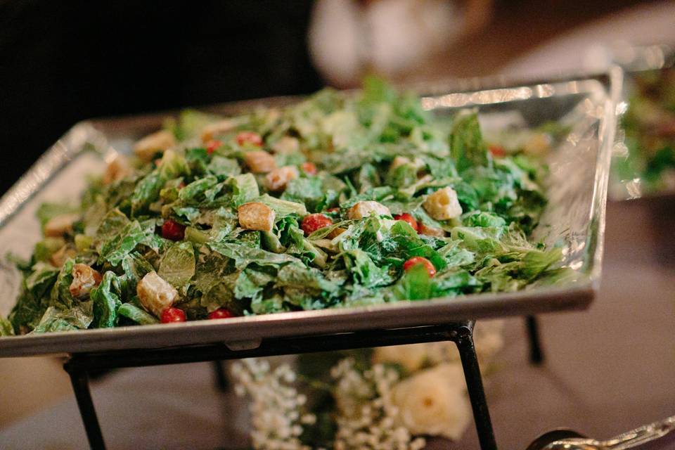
the white flower @ (434,402) aperture needed	5 cm
the crouton @ (155,293) grip opening	2 cm
distance camera to the white flower @ (434,402)	66 cm
